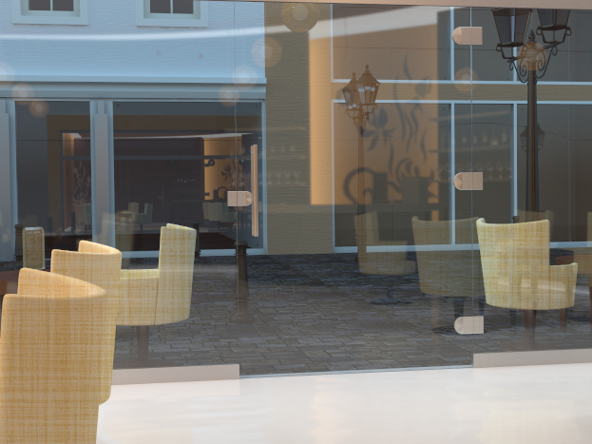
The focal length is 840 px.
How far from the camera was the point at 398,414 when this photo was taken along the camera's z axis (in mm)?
4679

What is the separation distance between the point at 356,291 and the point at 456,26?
1.94m

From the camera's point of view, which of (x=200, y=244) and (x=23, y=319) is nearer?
(x=23, y=319)

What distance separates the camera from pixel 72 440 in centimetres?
192

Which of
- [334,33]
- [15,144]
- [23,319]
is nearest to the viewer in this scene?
[23,319]

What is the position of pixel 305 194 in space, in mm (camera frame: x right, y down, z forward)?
(63, -185, 5653)

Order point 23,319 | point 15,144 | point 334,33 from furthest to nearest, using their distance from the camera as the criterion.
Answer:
1. point 334,33
2. point 15,144
3. point 23,319

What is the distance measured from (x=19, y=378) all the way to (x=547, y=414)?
11.7ft

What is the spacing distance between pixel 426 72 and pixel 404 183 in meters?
0.78

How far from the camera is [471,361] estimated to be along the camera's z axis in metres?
5.90

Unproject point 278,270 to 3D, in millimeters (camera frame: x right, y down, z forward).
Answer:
(-115, 324, 5635)

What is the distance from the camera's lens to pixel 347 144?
224 inches

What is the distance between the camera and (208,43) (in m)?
5.50

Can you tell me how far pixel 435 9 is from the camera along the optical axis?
5779mm

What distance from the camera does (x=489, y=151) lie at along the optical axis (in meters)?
5.88

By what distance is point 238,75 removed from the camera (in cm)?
555

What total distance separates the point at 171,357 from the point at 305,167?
153 cm

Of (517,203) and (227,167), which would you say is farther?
(517,203)

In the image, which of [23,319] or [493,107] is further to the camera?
[493,107]

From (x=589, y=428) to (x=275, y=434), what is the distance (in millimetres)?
1620

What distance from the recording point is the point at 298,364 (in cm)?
568

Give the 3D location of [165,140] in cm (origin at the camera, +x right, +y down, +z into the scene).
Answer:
(-85, -53, 548)

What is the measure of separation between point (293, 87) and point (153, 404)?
224cm
